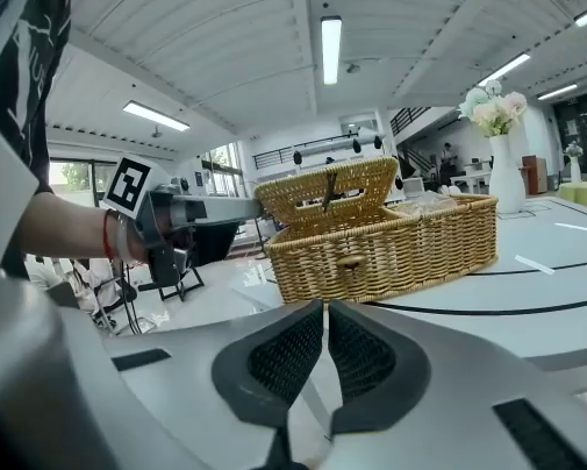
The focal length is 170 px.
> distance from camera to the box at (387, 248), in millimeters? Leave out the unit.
188
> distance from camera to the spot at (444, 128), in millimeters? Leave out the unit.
3662
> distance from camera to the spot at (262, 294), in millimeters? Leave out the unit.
306
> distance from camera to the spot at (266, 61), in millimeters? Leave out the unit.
1828
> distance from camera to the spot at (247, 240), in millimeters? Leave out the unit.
4421
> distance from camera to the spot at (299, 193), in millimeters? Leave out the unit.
223
